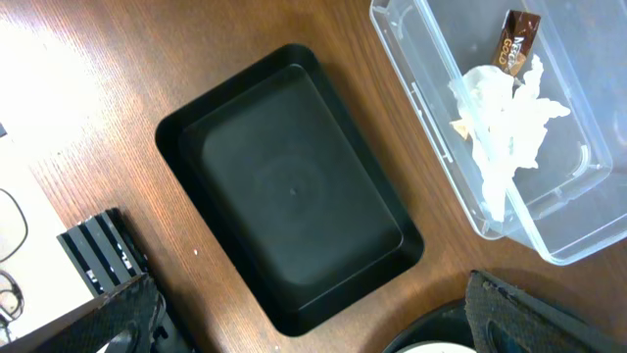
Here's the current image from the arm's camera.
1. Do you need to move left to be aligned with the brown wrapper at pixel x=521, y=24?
No
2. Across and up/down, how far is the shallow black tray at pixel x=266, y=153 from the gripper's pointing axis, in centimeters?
5.4 cm left, 6.3 cm down
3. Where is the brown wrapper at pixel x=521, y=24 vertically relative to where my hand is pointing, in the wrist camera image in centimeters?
7.1 cm up
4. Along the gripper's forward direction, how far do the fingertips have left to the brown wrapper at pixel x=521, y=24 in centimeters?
32.5 cm
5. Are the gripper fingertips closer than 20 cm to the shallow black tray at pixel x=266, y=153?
No
